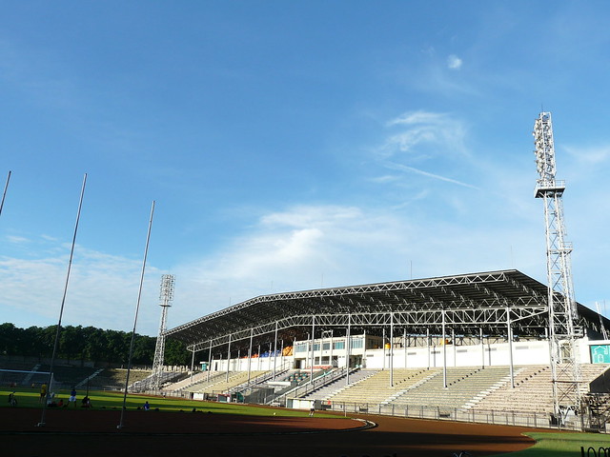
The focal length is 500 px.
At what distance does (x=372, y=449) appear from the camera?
23938 millimetres

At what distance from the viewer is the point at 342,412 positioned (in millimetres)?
58156

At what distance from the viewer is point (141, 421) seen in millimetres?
36125

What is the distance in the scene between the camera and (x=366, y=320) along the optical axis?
76750 mm

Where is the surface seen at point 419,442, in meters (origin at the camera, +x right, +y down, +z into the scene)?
(6.59, 12.27, 28.77)

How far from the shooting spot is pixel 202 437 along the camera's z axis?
2691cm

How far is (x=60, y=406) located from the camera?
4634cm

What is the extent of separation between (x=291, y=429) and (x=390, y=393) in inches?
1342

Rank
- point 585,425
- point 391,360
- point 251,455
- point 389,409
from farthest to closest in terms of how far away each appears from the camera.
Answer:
point 391,360 > point 389,409 > point 585,425 > point 251,455

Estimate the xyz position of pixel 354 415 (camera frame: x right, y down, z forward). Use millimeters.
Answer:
(5304, 20239, 54188)

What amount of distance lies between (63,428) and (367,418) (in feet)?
101

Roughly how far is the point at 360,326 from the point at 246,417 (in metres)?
35.8

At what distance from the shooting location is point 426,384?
64.4 m

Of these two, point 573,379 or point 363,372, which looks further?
point 363,372

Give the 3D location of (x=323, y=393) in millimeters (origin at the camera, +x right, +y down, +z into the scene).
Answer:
(2745, 24425, 74062)

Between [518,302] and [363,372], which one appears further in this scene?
[363,372]

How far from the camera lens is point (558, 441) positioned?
30.5 metres

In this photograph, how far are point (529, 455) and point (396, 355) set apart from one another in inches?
2148

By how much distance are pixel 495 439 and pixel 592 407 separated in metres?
19.0

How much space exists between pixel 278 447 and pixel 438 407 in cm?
3250

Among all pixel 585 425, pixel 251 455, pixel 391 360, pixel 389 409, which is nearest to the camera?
pixel 251 455

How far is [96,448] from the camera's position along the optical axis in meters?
19.9

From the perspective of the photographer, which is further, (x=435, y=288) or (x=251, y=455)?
(x=435, y=288)
